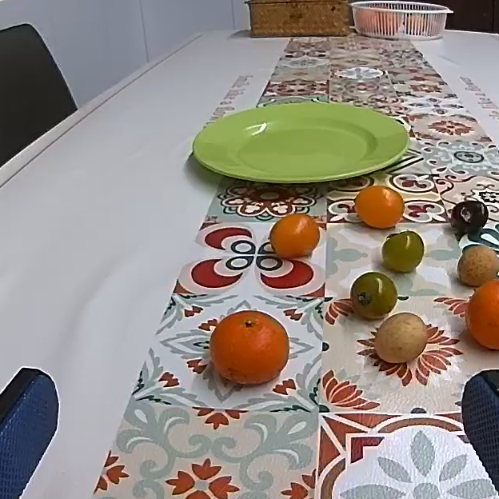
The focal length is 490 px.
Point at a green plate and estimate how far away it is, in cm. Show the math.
Pixel: (294, 142)
Edges: (193, 143), (408, 143)
Size in the image = 408 - 193 = 215 px
Real size ≈ 21.6 cm
Distance from the camera = focal length * real size / size in the image = 490 * 21.6 / 215 = 49.2 cm
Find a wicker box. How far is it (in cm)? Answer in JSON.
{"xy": [276, 16], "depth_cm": 116.2}
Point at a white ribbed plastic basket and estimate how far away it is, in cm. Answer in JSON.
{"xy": [396, 20], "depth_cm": 106.7}
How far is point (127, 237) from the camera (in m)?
0.386
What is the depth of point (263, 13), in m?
1.167
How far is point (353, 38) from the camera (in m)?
1.118
